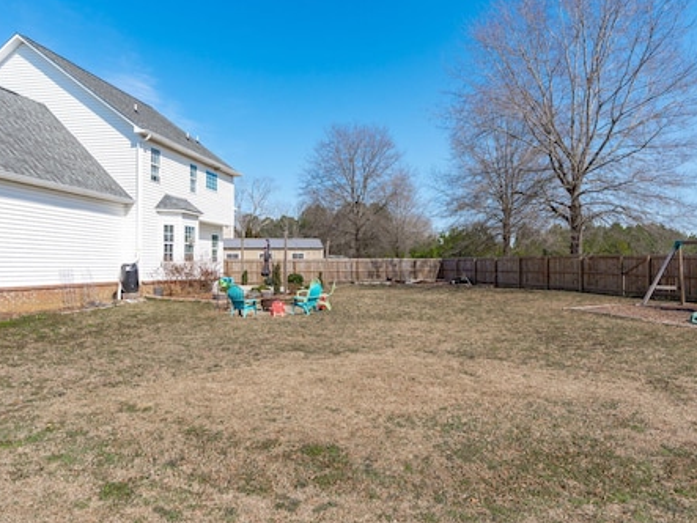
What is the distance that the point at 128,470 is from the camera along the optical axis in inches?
136

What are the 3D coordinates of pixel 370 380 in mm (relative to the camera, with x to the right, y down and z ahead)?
(291, 1515, 5852)

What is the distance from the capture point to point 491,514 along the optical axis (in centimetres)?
281

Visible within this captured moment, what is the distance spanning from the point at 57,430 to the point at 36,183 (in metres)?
10.3

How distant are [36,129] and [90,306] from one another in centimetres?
610

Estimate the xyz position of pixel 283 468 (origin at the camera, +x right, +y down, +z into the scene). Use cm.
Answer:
(-48, 156, 347)

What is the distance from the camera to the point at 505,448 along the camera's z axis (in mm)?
3771

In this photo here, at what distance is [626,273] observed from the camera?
18.2m

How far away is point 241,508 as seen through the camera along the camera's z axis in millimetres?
2938

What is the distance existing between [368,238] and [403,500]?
143 ft

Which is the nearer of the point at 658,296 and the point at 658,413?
the point at 658,413

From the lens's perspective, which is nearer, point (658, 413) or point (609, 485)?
point (609, 485)

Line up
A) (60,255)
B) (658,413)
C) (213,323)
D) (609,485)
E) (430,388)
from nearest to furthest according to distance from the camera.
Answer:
(609,485)
(658,413)
(430,388)
(213,323)
(60,255)

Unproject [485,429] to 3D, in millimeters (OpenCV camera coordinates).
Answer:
(1263, 1539, 4188)

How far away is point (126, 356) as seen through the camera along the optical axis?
7446 mm

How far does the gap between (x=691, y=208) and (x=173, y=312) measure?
20890 millimetres

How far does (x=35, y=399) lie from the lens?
5248mm

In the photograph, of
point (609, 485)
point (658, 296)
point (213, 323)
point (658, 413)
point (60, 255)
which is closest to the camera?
point (609, 485)

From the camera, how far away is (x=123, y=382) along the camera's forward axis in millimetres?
5946

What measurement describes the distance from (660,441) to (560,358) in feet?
11.1

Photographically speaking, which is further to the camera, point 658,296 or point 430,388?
point 658,296

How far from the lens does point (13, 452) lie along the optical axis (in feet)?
12.5

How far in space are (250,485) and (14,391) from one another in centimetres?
404
